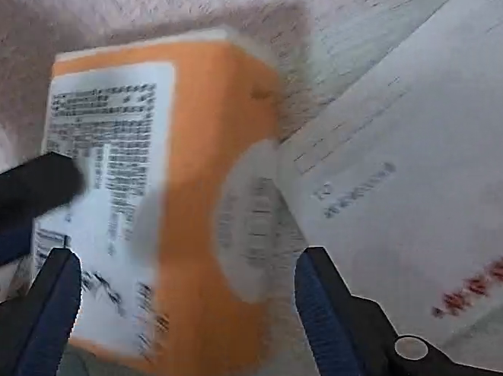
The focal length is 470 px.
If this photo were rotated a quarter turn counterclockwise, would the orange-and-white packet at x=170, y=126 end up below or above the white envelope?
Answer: Below
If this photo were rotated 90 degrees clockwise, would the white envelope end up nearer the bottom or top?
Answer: Bottom
